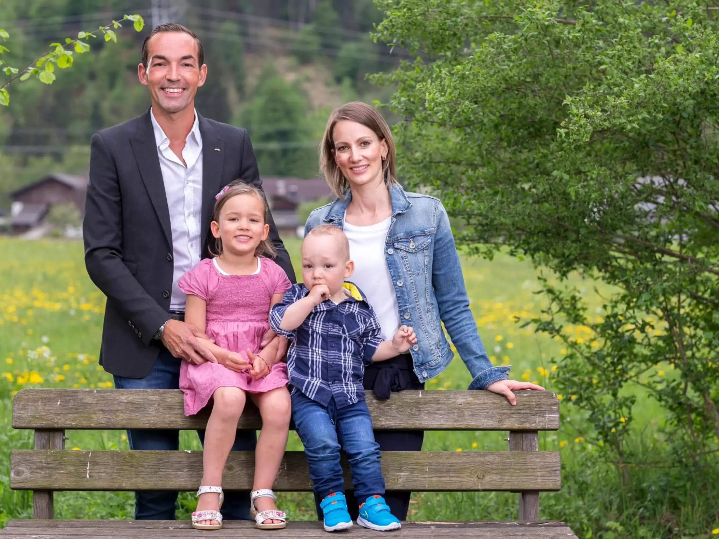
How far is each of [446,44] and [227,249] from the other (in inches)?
73.4

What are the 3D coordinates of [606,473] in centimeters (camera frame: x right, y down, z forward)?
(135, 111, 531)

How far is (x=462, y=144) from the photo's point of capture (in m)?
5.07

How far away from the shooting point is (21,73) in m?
4.05

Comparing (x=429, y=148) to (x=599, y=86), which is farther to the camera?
(x=429, y=148)

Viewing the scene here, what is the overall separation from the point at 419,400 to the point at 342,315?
1.65 feet

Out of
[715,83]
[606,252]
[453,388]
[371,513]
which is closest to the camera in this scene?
[371,513]

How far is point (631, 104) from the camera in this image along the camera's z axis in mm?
3895

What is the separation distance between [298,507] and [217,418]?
2170 millimetres

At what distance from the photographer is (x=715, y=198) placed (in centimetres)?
447

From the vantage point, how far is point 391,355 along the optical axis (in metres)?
3.42

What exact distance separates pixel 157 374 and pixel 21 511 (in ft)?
5.79

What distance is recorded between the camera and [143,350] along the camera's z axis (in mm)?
3567

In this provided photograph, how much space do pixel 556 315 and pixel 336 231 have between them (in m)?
9.14

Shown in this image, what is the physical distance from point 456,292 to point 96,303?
1116 centimetres

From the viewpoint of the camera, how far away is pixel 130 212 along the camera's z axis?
3.51 metres

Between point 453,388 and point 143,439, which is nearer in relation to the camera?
point 143,439

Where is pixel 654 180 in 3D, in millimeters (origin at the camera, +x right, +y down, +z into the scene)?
(1448, -435, 4784)

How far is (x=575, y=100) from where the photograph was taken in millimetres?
3894

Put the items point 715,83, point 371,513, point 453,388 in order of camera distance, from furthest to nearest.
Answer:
point 453,388
point 715,83
point 371,513

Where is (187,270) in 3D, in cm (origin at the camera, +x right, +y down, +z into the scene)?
(-63, 1, 358)

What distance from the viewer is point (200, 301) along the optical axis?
3.41 m
